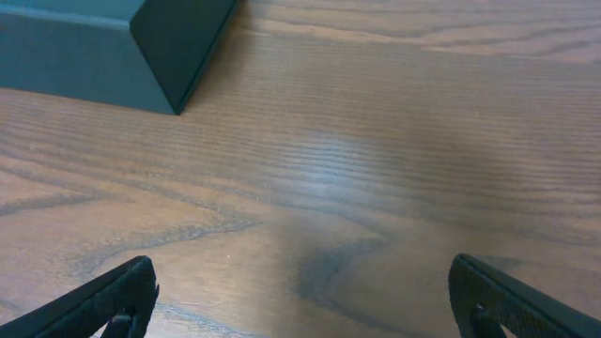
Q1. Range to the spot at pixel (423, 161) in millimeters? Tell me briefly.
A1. The distance from the camera to the spot at pixel (423, 161) is 213 millimeters.

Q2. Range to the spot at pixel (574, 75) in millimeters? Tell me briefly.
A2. The distance from the camera to the spot at pixel (574, 75) is 250 millimeters.

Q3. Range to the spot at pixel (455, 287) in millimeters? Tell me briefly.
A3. The distance from the camera to the spot at pixel (455, 287) is 89 millimeters.

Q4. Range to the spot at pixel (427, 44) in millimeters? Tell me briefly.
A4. The distance from the camera to the spot at pixel (427, 44) is 272 millimeters.

